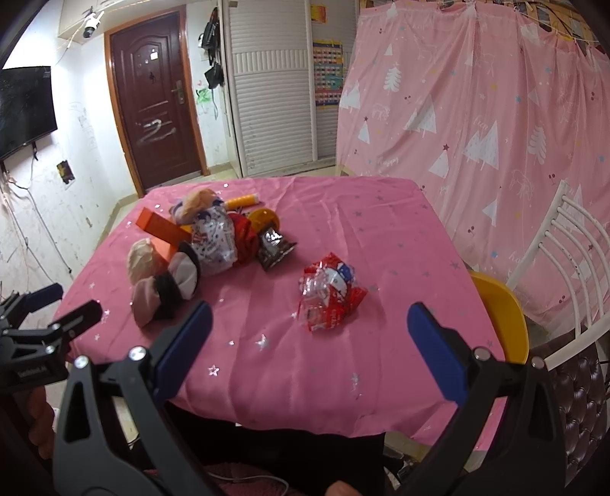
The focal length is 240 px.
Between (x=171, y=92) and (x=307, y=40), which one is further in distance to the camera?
(x=171, y=92)

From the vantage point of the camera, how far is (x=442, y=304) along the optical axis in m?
0.209

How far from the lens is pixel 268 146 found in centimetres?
201.9

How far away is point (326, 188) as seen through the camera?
40.5 cm

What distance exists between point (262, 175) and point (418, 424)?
222.9 centimetres

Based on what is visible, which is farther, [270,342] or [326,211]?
[326,211]

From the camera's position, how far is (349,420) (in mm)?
138

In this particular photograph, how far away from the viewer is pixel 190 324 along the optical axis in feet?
0.269

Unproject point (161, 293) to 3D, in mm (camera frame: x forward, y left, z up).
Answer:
(188, 141, -51)

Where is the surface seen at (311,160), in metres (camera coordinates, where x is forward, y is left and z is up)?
(2.306, -0.018, 0.810)

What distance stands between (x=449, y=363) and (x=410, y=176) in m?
1.326

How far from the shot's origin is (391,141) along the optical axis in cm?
125.3

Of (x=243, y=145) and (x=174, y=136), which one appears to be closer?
(x=243, y=145)

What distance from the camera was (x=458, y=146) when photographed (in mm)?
910

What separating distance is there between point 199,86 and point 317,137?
1.383 metres

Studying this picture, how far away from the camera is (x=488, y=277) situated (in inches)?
14.63

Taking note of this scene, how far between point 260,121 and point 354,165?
0.932m

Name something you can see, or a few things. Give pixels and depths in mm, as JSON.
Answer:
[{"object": "red crinkled wrapper", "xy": [330, 292], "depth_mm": 202}, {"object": "yellow stool", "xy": [501, 317], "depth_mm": 339}]
